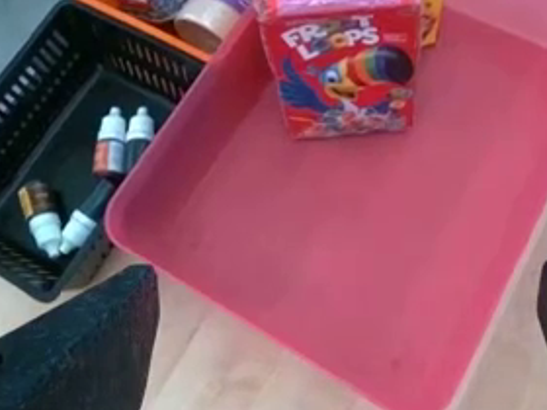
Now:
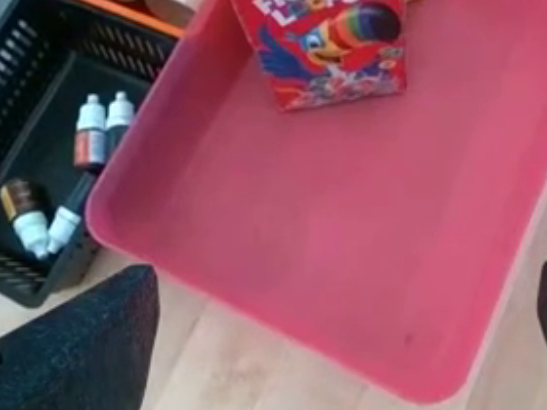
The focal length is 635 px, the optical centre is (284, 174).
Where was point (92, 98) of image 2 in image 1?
[115, 111]
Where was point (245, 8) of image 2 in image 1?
[272, 40]
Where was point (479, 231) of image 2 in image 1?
[470, 266]
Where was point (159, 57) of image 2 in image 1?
[183, 78]
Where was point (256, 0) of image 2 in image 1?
[284, 34]
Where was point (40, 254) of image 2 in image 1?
[52, 254]
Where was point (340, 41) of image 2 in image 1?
[356, 79]
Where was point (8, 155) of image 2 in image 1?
[29, 157]
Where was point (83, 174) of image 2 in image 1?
[100, 181]
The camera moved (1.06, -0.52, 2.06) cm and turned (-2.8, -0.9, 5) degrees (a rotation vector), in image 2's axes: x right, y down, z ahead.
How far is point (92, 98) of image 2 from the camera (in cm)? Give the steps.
Same point in image 1: (115, 111)
Lens distortion: small
Without the rotation = (115, 111) rotated by (2.8, 0.9, -5) degrees = (119, 94)
Shift in x = 119 - 92 = 27 px
Pixels from centre = 119 - 284 = -165 px
Depth = (focal length × move right - pixels from centre × move ahead) / shift = (635 × 1.06 - (-165) × 2.06) / 27 = (673.1 - (-339.9)) / 27 = 1013 / 27 = 37.5 cm
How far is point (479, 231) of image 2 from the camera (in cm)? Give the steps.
Same point in image 1: (470, 266)
Lens distortion: small
Without the rotation = (470, 266) rotated by (2.8, 0.9, -5) degrees = (486, 218)
Shift in y = 218 - 231 = -13 px
Pixels from centre = 218 - 174 = 44 px
Depth = (focal length × move down - pixels from centre × move ahead) / shift = (635 × (-0.52) - 44 × 2.06) / (-13) = (-330.2 - 90.64) / (-13) = -420.84 / (-13) = 32.4 cm
